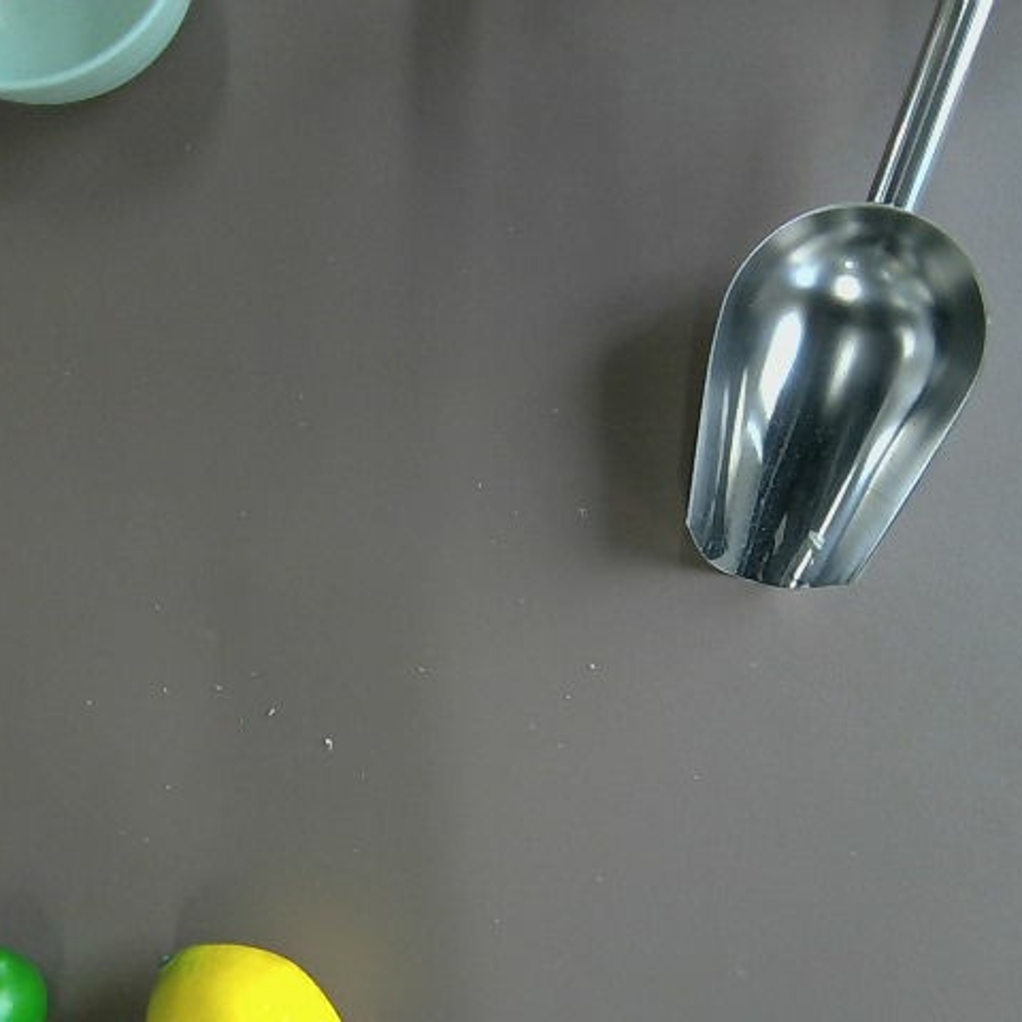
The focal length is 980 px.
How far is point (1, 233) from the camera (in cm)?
41.5
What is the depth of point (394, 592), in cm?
40.5
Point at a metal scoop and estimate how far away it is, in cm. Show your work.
Position in the image: (852, 324)
Opposite edges: (744, 262), (985, 316)
Size in pixels = sqrt((985 - 744)**2 + (316 - 262)**2) = 247 px
Actual size ~ 8.7 cm
Depth = focal length * actual size / size in pixels = 980 * 8.7 / 247 = 34.5 cm
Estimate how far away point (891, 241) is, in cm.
35.6
